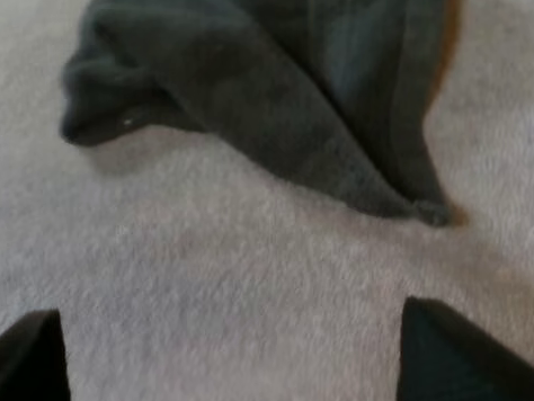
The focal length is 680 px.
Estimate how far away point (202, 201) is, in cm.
37.4
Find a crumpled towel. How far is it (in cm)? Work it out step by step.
Pixel: (277, 87)
Endpoints: (81, 22), (432, 85)
Size in the image = √((432 − 81)² + (85 − 22)²) = 357 px
Physical size ≈ 19.8 cm
Depth = focal length × physical size / size in the image = 680 × 19.8 / 357 = 37.7 cm
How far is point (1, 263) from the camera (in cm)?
40.7
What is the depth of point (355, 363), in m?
0.307
